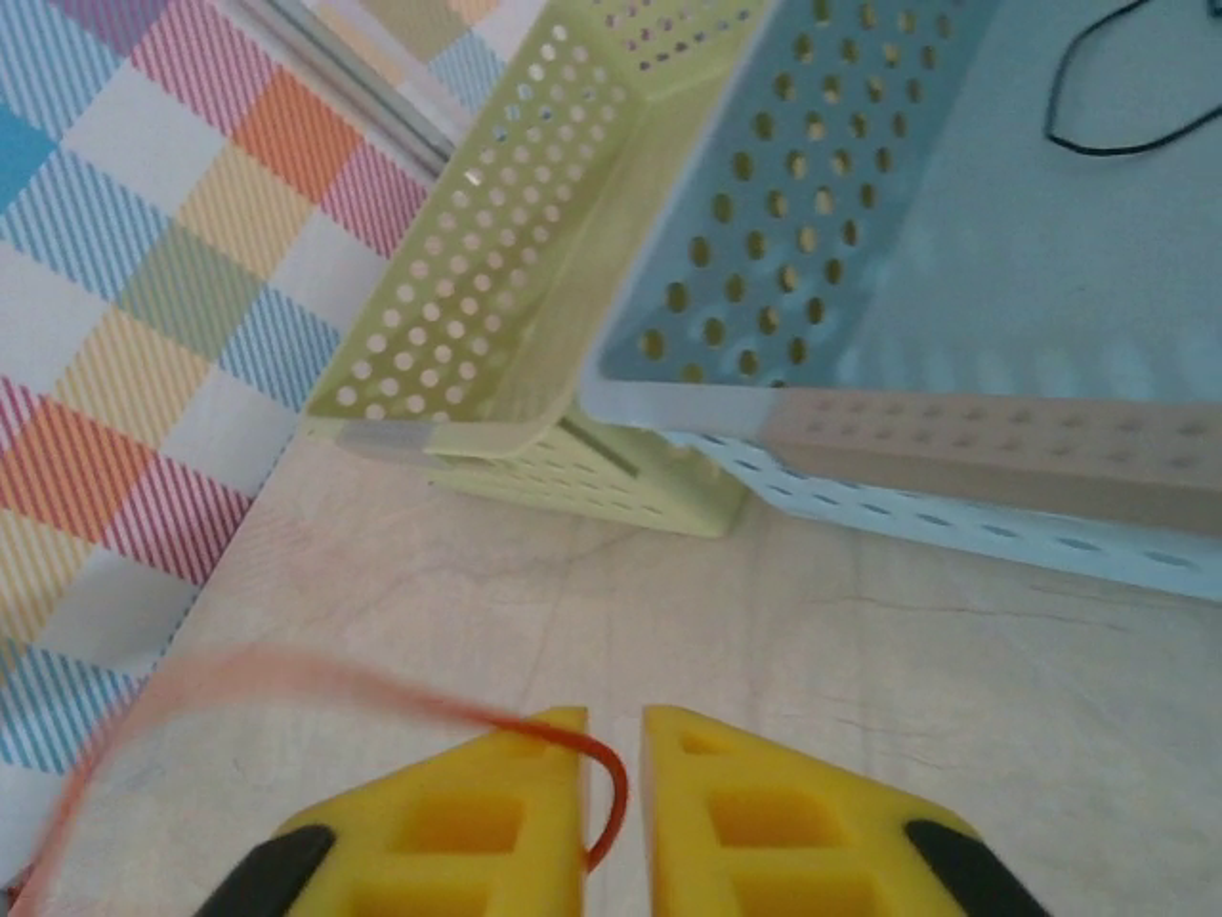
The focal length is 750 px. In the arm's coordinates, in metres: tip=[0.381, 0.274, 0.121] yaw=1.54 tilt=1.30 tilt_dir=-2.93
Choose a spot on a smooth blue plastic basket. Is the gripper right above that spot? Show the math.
Smooth blue plastic basket: at (875, 239)
Spot straight below the gripper: (949, 901)
Error right in the image ≈ 0.042 m, ignoring height (the point only appears left of the landing spot because of the viewpoint)
Error up in the image ≈ 0.179 m
Image right, in the arm's axes = (cos(yaw), sin(yaw)) = (cos(1.54), sin(1.54)) = (0.031, 1.000)
Image up, in the arm's axes = (-sin(yaw), cos(yaw)) = (-1.000, 0.031)
Move = error right × image right + error up × image up = 0.042 × (0.031, 1.000) + 0.179 × (-1.000, 0.031) = (-0.178, 0.048) m
Target = tip + move = (0.381, 0.274) + (-0.178, 0.048) = (0.203, 0.322) m
Length of the move = √((-0.178)² + 0.048²) = 0.184 m
Lined up (within 0.02 m)? 0.184 ≥ 0.02, so no
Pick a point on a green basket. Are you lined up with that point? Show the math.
Green basket: at (455, 371)
Spot straight below the gripper: (949, 901)
Error right in the image ≈ -0.161 m
Error up in the image ≈ 0.259 m
Image right, in the arm's axes = (cos(yaw), sin(yaw)) = (cos(1.54), sin(1.54)) = (0.031, 1.000)
Image up, in the arm's axes = (-sin(yaw), cos(yaw)) = (-1.000, 0.031)
Move = error right × image right + error up × image up = -0.161 × (0.031, 1.000) + 0.259 × (-1.000, 0.031) = (-0.264, -0.153) m
Target = tip + move = (0.381, 0.274) + (-0.264, -0.153) = (0.117, 0.121) m
Length of the move = √((-0.264)² + (-0.153)²) = 0.305 m
Lined up (within 0.02 m)? 0.305 ≥ 0.02, so no
